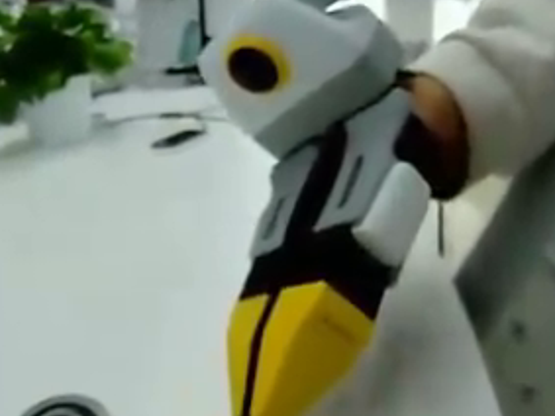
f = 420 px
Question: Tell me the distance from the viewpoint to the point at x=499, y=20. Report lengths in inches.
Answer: 9.0 in

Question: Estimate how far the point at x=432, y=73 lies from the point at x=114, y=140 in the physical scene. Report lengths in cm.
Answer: 60.9 cm

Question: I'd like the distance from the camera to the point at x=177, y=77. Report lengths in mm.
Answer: 2100 mm

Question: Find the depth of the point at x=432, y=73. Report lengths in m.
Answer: 0.208 m

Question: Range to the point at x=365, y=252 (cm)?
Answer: 13.0 cm

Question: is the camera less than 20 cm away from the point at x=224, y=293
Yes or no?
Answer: no

